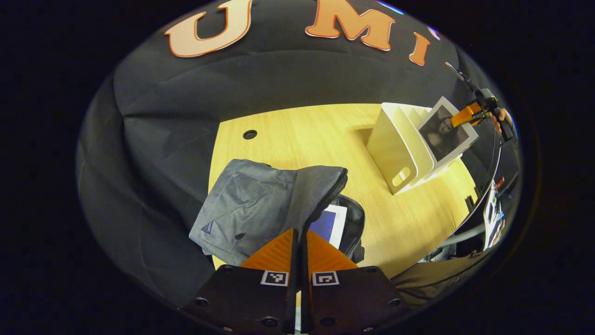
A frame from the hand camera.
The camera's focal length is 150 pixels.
> How far back from the lens is the blue book at (329, 224)? Answer in cm. Just the number.
32.7
> between the grey fabric schoolbag at (260, 204) and point (342, 80) which is further from camera
point (342, 80)
> Could you estimate how far point (358, 122) is from the camera? Answer in cm. Just the number.
58.9
> Which of point (395, 268) and point (294, 131) is the camera farther from?
point (294, 131)
> Is point (290, 67) or point (269, 103) the nearer one?
point (290, 67)
